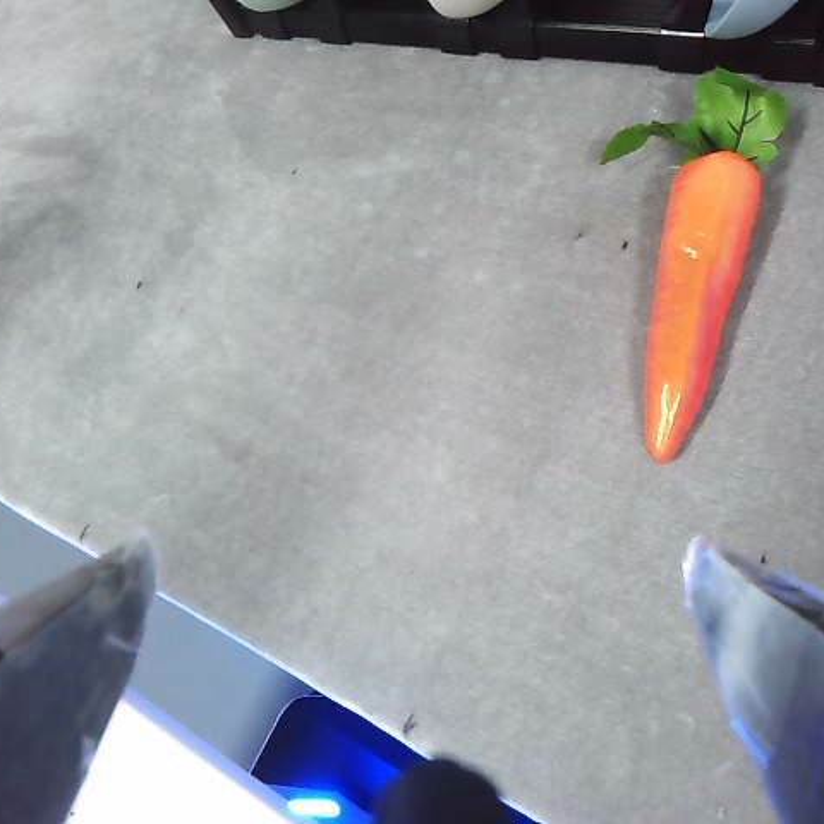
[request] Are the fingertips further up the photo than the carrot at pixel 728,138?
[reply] no
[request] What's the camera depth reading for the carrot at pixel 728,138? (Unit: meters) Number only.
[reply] 0.356
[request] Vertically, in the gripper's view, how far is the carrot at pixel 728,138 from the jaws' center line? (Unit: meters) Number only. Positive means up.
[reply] 0.060
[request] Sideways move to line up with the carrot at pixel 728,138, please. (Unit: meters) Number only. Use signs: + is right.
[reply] 0.139
